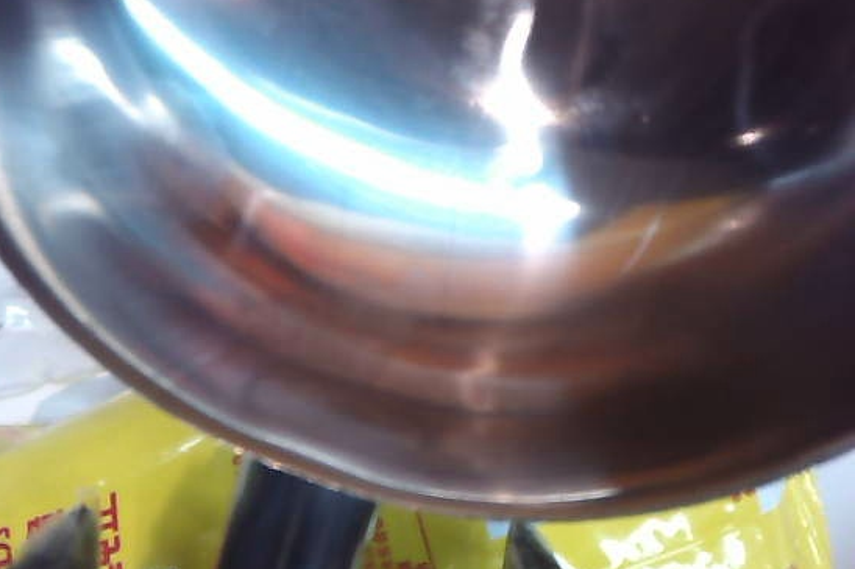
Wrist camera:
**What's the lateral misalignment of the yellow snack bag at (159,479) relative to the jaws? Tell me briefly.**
29 mm to the left, roughly.

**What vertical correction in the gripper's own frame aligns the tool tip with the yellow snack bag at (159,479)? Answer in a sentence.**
Go 22 mm down.

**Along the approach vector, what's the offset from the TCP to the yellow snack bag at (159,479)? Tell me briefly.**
Estimated 26 mm.

